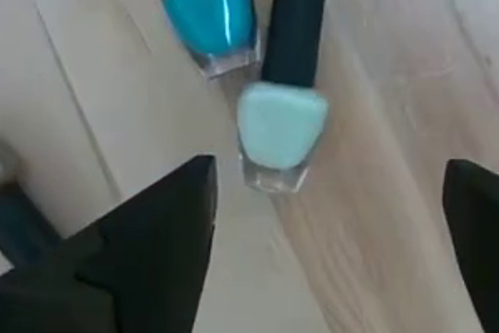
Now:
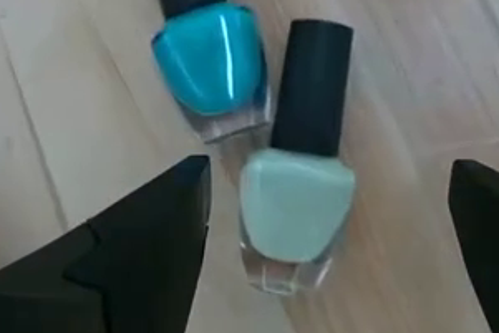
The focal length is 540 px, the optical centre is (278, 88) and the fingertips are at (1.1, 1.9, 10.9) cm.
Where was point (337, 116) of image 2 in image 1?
[313, 57]
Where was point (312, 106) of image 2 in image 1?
[294, 50]
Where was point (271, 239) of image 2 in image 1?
[262, 151]
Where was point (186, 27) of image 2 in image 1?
out of view
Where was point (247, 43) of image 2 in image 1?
out of view
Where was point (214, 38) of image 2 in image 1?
out of view
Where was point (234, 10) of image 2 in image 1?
out of view
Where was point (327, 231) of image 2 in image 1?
[306, 144]
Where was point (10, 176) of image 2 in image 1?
[45, 106]
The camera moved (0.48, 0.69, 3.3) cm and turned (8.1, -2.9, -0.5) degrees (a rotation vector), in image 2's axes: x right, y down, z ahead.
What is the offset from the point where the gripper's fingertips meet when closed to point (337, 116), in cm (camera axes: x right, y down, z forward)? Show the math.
Same point in image 1: (313, 57)
Lens distortion: small
Corrected for the turn = (313, 57) rotated by (-8.1, 2.9, 0.5) degrees = (341, 134)
Parallax in y = 134 − 116 = 18 px
Pixels from centre = 134 − 88 = 46 px
Depth = (focal length × move down − pixels from centre × move ahead) ÷ parallax = (540 × 0.69 − 46 × 3.3) ÷ 18 = (372.6 − 151.8) ÷ 18 = 220.8 ÷ 18 = 12.3 cm
Right of the camera = (x − centre x) × depth ÷ focal length = (337 − 278) × 12.3 ÷ 540 = 1.3 cm
Down from the camera = (y − centre y) × depth ÷ focal length = (116 − 88) × 12.3 ÷ 540 = 0.6 cm
From the fingertips = (right, down, depth) − fingertips = (1.3, 0.6, 12.3) − (1.1, 1.9, 10.9) = (0.2, -1.3, 1.4) cm
Is that point where the fingertips would close? no
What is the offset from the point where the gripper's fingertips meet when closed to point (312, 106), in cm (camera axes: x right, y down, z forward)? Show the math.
Same point in image 1: (294, 50)
Lens distortion: small
Corrected for the turn = (294, 50) rotated by (-8.1, 2.9, 0.5) degrees = (321, 127)
Parallax in y = 127 − 106 = 21 px
Pixels from centre = 127 − 88 = 39 px
Depth = (focal length × move down − pixels from centre × move ahead) ÷ parallax = (540 × 0.69 − 39 × 3.3) ÷ 21 = (372.6 − 128.7) ÷ 21 = 243.9 ÷ 21 = 11.6 cm
Right of the camera = (x − centre x) × depth ÷ focal length = (312 − 278) × 11.6 ÷ 540 = 0.7 cm
Down from the camera = (y − centre y) × depth ÷ focal length = (106 − 88) × 11.6 ÷ 540 = 0.4 cm
From the fingertips = (right, down, depth) − fingertips = (0.7, 0.4, 11.6) − (1.1, 1.9, 10.9) = (-0.4, -1.5, 0.7) cm
Is that point where the fingertips would close? maybe
